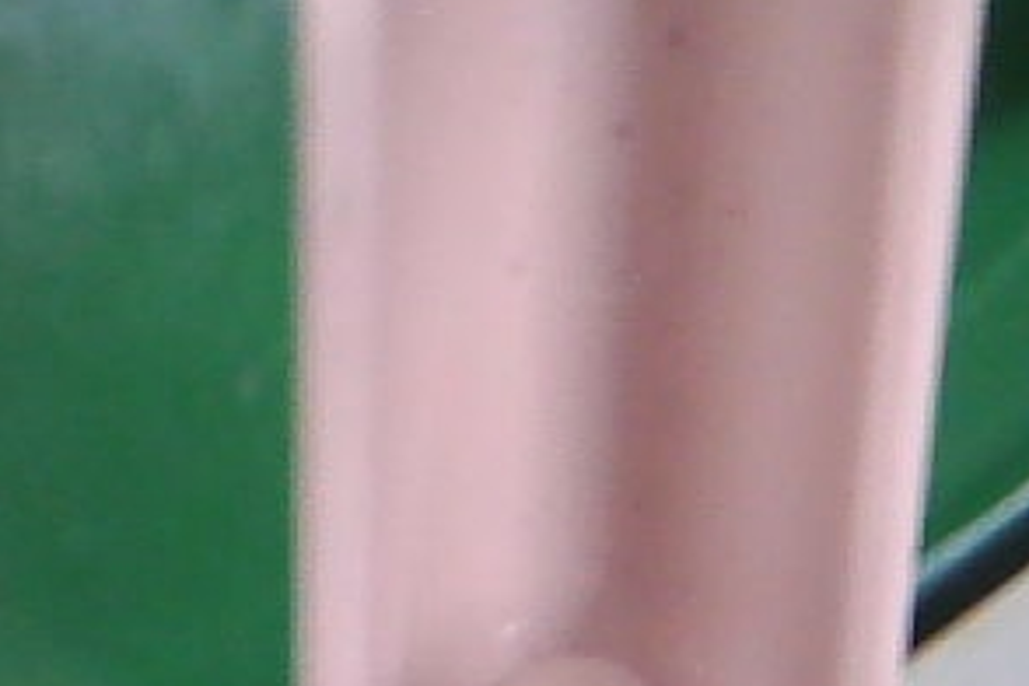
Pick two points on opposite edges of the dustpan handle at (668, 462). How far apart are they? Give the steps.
Physical size ≈ 3.5 cm
Opposite edges: (302, 462), (922, 462)
Size in the image = 922 − 302 = 620 px
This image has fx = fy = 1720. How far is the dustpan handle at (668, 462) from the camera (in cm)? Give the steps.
Distance = focal length × physical size ÷ size in the image = 1720 × 3.5 ÷ 620 = 9.7 cm
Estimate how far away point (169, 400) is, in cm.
20.9
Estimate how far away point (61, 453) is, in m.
0.21
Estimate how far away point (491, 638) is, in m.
0.10
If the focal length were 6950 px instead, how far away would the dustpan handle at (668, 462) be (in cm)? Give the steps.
Distance = focal length × physical size ÷ size in the image = 6950 × 3.5 ÷ 620 = 39.2 cm
